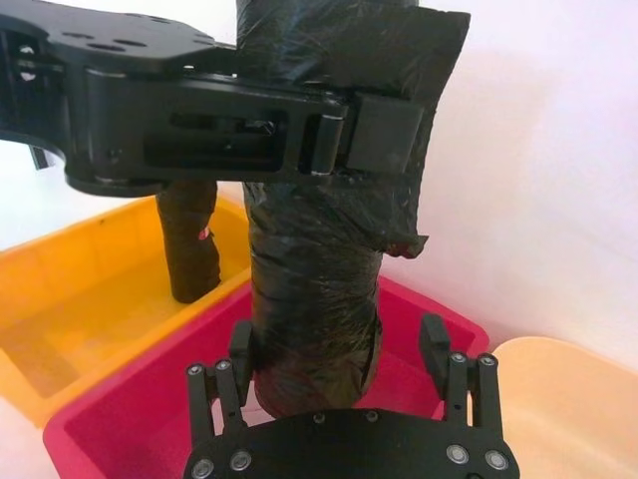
Operator: Next: the spot at pixel (631, 106) or the spot at pixel (604, 446), which is closer to the camera?
Robot: The spot at pixel (631, 106)
Operator: Give an estimate of the distance between the spot at pixel (362, 457) and the spot at pixel (631, 106). (in cm)
Robot: About 21.3 centimeters
Operator: camera to the spot at pixel (548, 259) distance pls
(in cm)
Robot: About 25.6 centimeters
Operator: Distance of the spot at pixel (477, 253) from the lens? (in cm)
Robot: About 29.1 centimeters
Operator: Which sits further from the lens, the spot at pixel (362, 457) or the spot at pixel (296, 324)?
Robot: The spot at pixel (296, 324)
Operator: From the camera, how far is the spot at pixel (480, 439)? (in cm)
Robot: About 10.3 centimeters
Operator: How far apart, point to point, are the spot at pixel (604, 446) and the spot at pixel (296, 324)? (in cm)
Robot: About 25.2 centimeters
